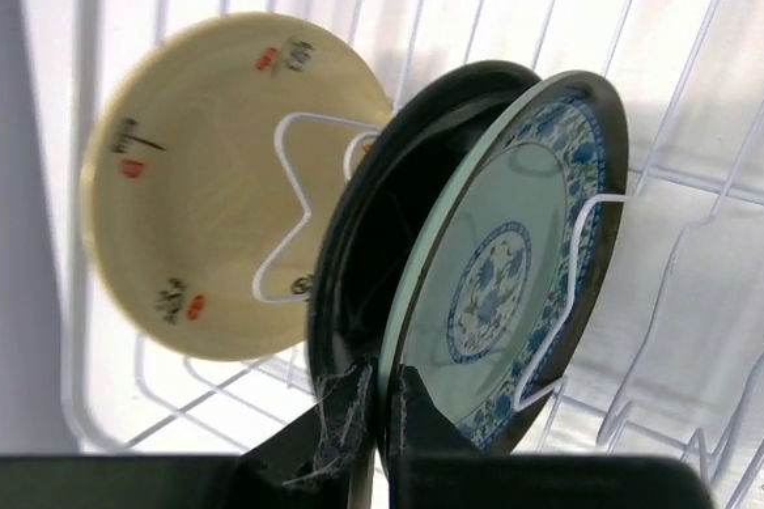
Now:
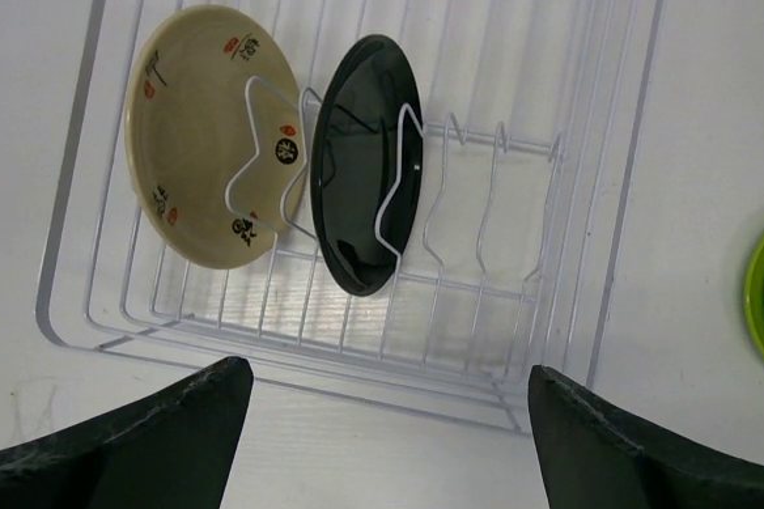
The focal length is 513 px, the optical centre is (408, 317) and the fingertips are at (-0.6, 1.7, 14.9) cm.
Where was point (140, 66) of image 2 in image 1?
[98, 149]
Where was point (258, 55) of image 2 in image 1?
[315, 60]
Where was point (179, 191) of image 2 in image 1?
[207, 273]
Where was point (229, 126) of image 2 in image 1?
[273, 175]
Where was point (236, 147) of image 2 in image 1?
[286, 204]
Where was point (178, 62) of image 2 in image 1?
[180, 107]
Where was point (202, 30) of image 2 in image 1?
[210, 54]
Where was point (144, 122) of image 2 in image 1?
[126, 213]
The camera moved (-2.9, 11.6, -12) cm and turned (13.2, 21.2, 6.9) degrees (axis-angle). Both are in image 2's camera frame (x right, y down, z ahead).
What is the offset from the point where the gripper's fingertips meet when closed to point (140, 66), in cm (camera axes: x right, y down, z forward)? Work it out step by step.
In image 1: (98, 149)
Lens distortion: small
With the camera's turn undone = (98, 149) rotated by (-13.2, -21.2, -6.9) degrees = (-247, 298)
Disparity in x = -247 - 140 = -387 px
Pixels from centre = -247 - 408 = -655 px
Depth = (focal length * move right - pixels from centre * move ahead) / disparity = (513 * (-2.9) - (-655) * (-12)) / (-387) = (-1487.7 - 7860) / (-387) = -9347.7 / (-387) = 24.2 cm
Right of the camera ≈ -12.9 cm
Down from the camera ≈ -12.1 cm
From the fingertips = (right, down, depth) - fingertips = (-12.9, -12.1, 24.2) - (-0.6, 1.7, 14.9) = (-12.3, -13.8, 9.3) cm
Between the fingers? no
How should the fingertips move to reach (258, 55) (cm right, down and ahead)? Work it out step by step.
In image 1: (315, 60)
Lens distortion: small
With the camera's turn undone = (315, 60) rotated by (-13.2, -21.2, -6.9) degrees = (85, 193)
Disparity in x = 85 - 258 = -173 px
Pixels from centre = 85 - 408 = -323 px
Depth = (focal length * move right - pixels from centre * move ahead) / disparity = (513 * (-2.9) - (-323) * (-12)) / (-173) = (-1487.7 - 3876) / (-173) = -5363.7 / (-173) = 31.0 cm
Right of the camera ≈ -9.2 cm
Down from the camera ≈ -16.1 cm
From the fingertips = (right, down, depth) - fingertips = (-9.2, -16.1, 31.0) - (-0.6, 1.7, 14.9) = (-8.6, -17.8, 16.1) cm
Between the fingers? no
